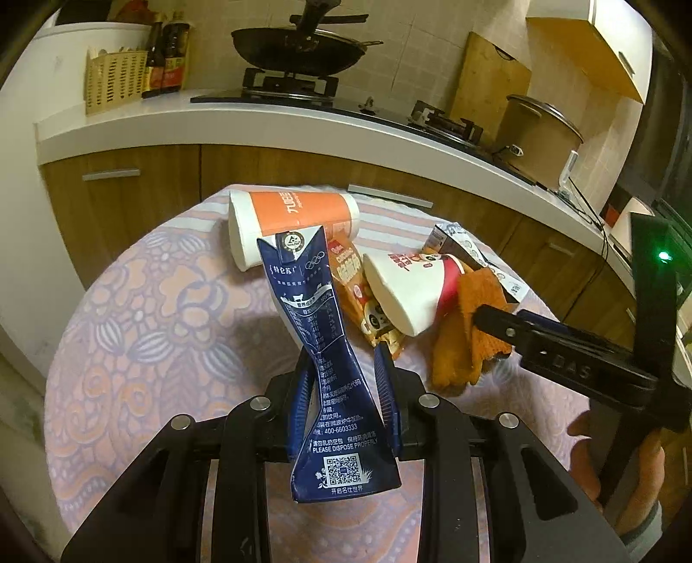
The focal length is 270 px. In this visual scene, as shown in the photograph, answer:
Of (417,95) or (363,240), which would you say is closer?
(363,240)

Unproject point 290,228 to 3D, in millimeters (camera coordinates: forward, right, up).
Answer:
(211, -45, 47)

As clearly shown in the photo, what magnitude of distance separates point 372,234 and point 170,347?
0.814 ft

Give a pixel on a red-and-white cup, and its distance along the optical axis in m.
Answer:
[414,285], 0.207 m

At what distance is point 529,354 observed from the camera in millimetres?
118

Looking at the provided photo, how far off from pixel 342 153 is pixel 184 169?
0.24 metres

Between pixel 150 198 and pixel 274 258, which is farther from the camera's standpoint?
pixel 150 198

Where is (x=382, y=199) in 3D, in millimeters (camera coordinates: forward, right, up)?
(390, 57, 133)

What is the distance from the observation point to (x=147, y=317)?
0.529 feet

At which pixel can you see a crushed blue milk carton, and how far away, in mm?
(322, 341), 104 mm

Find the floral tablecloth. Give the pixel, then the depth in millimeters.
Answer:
(164, 320), 165 millimeters

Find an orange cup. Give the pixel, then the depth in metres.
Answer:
(294, 216), 0.216 metres

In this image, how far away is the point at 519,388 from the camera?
205 millimetres

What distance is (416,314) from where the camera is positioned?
0.627ft

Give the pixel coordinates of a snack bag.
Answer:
[350,282]

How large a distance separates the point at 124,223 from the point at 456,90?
104.2 cm

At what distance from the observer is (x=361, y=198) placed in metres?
0.38

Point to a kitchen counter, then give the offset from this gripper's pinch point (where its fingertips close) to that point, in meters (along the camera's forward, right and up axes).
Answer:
[259, 126], offset (0.159, -0.112, 0.244)

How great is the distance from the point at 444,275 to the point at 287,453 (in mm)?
188

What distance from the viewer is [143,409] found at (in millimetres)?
118

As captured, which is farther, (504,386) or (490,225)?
(490,225)

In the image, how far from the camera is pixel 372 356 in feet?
0.64

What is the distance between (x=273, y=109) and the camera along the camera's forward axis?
0.30 m
